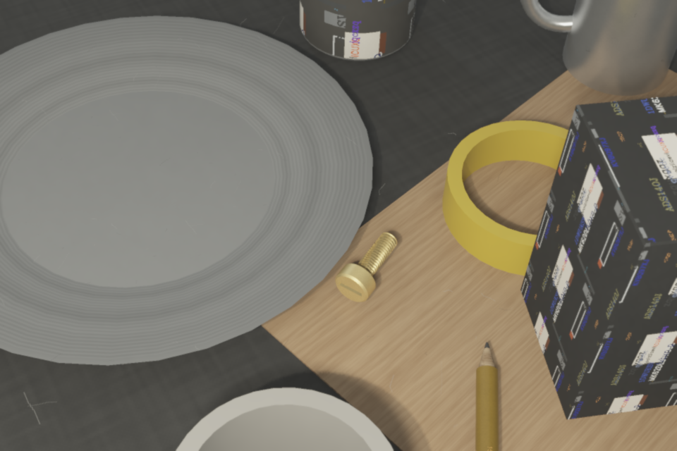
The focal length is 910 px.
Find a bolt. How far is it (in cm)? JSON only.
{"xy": [362, 274], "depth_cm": 44.2}
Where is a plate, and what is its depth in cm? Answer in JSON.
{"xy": [167, 187], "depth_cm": 49.5}
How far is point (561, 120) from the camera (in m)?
0.544
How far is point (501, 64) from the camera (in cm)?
57.8
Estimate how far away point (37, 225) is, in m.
0.475
